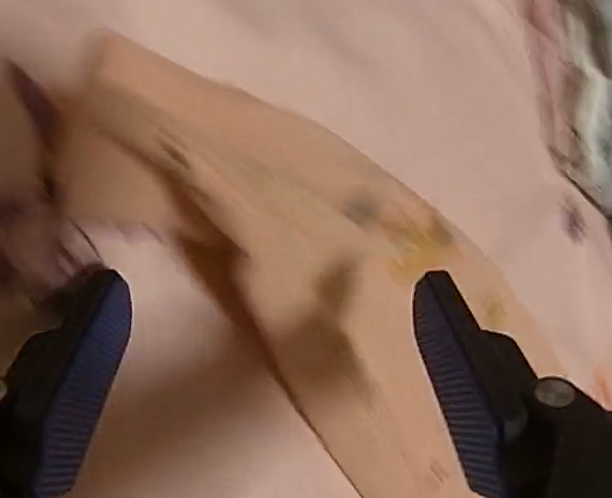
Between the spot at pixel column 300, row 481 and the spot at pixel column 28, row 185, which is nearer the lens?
the spot at pixel column 28, row 185
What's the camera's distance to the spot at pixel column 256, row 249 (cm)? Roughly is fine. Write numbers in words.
fourteen centimetres
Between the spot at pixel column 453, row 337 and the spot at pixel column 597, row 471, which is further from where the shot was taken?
the spot at pixel column 453, row 337
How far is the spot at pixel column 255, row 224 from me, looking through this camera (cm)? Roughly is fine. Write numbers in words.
fourteen centimetres
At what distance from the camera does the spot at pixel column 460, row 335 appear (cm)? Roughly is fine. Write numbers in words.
ten centimetres
